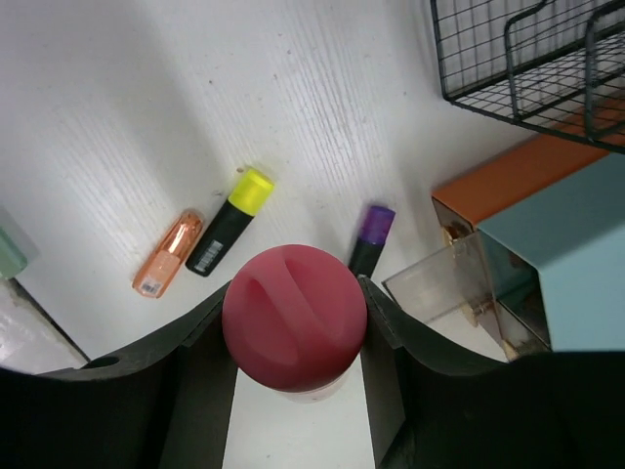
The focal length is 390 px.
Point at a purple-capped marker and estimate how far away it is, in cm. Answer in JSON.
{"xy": [378, 220], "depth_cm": 35.1}
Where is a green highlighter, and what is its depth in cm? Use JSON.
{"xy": [14, 261], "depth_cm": 29.9}
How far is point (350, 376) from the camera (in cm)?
45.1
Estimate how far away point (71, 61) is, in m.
0.26
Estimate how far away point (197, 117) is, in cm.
29.4
